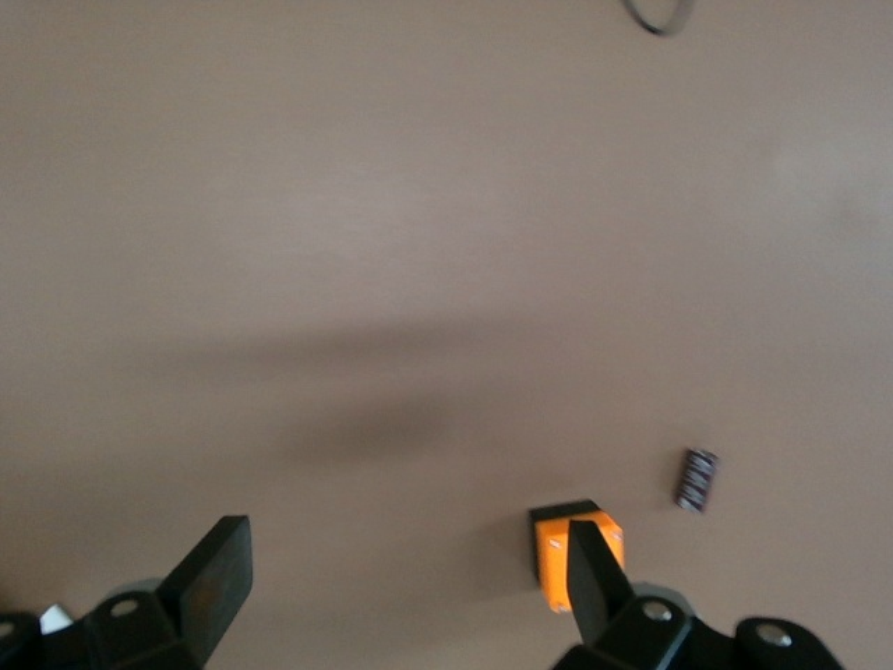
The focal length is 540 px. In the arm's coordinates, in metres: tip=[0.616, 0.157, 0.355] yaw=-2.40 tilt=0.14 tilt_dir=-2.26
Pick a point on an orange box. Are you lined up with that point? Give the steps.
Orange box: pixel (554, 553)
Where the gripper would land: (383, 364)
Error right in the image ≈ 0.153 m
Error up in the image ≈ -0.177 m
Image right, in the arm's axes = (cos(yaw), sin(yaw)) = (cos(-2.40), sin(-2.40)) = (-0.737, -0.675)
Image up, in the arm's axes = (-sin(yaw), cos(yaw)) = (0.675, -0.737)
Move = error right × image right + error up × image up = 0.153 × (-0.737, -0.675) + (-0.177) × (0.675, -0.737) = (-0.232, 0.027) m
Goal = tip + move = (0.616, 0.157) + (-0.232, 0.027) = (0.384, 0.184) m
Distance to move = √((-0.232)² + 0.027²) = 0.234 m
Lined up (within 0.02 m)? 0.234 ≥ 0.02, so no
